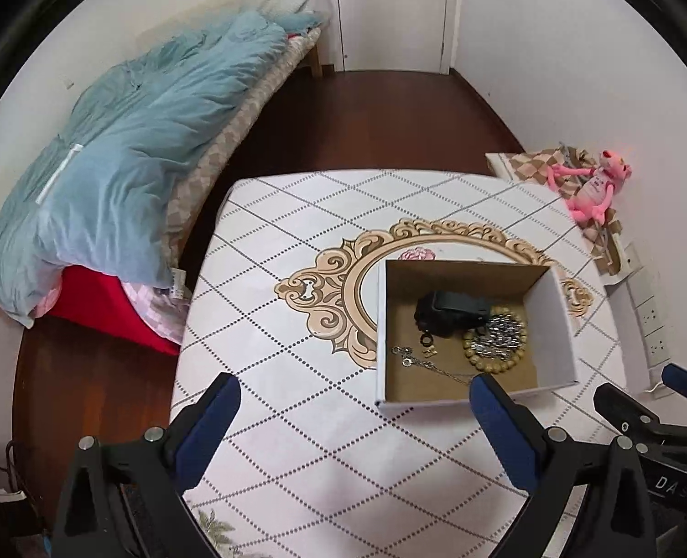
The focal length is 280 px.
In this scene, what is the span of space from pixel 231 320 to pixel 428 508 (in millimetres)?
286

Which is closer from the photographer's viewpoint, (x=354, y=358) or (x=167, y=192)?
(x=354, y=358)

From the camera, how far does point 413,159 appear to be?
3.686ft

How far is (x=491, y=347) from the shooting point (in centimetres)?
25.5

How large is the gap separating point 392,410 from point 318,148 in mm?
1219

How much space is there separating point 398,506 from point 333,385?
0.448 feet

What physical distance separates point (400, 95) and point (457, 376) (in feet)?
5.977

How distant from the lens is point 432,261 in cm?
23.6

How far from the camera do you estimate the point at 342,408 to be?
0.243 m

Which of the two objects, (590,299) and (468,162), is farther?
(468,162)

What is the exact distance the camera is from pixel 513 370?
24.1 centimetres

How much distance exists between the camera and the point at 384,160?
112.6 cm

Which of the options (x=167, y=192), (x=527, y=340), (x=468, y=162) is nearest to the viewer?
(x=527, y=340)

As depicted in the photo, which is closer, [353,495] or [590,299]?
[353,495]

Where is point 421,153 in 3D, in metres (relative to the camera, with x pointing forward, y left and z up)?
(1.145, -0.346, 0.573)

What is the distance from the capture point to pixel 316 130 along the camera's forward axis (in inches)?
50.92

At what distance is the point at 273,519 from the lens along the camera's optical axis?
0.186m

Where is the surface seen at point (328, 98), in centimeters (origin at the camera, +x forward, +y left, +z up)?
(152.1, 10.4, 115.7)

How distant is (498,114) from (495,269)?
5.073 feet

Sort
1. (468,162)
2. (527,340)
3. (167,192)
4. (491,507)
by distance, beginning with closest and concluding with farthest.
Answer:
(491,507), (527,340), (167,192), (468,162)

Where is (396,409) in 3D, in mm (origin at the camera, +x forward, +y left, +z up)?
(238, -49, -122)

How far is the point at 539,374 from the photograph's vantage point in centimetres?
22.7

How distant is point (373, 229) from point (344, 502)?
0.307m
